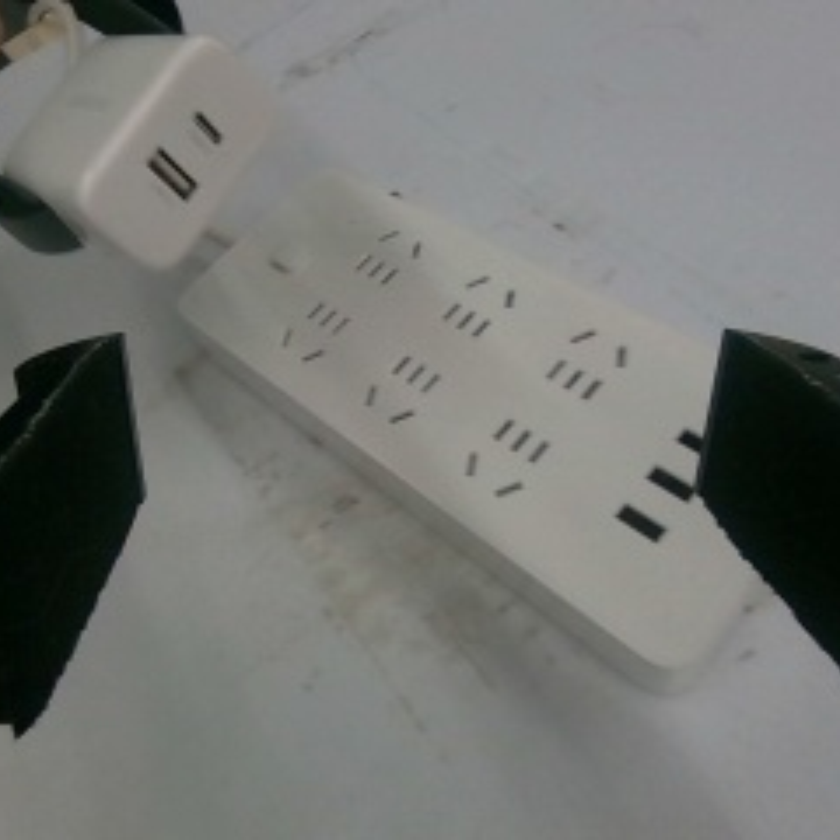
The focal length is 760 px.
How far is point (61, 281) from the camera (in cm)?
36.4
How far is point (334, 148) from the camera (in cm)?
35.9
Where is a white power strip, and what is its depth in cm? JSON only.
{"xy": [505, 393], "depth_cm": 23.1}
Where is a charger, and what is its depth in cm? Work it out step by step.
Location: (141, 138)
Opposite edges: (77, 228), (215, 44)
Apparent size = sqrt((215 - 77)^2 + (228 - 44)^2) = 230 px
Real size ≈ 5.0 cm
Distance = focal length * real size / apparent size = 760 * 5.0 / 230 = 16.5 cm
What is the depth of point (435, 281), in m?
0.261
